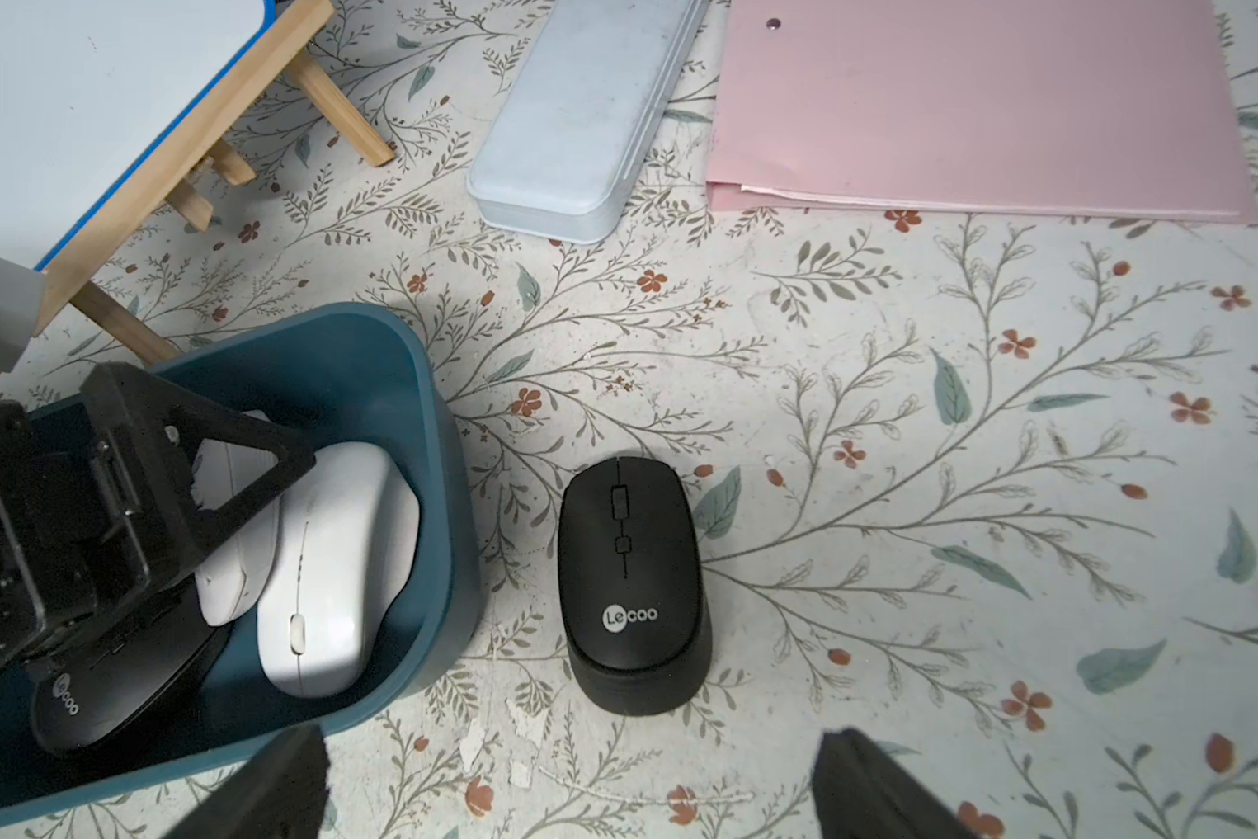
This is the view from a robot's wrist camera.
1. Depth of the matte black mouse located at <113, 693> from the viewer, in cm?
~24.2 centimetres
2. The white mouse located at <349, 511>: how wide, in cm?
~5.6 centimetres
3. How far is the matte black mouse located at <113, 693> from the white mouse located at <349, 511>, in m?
~0.125 metres
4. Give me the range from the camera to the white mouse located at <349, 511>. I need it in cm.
~25.0 centimetres
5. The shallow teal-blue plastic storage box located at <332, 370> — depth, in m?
~0.275 metres
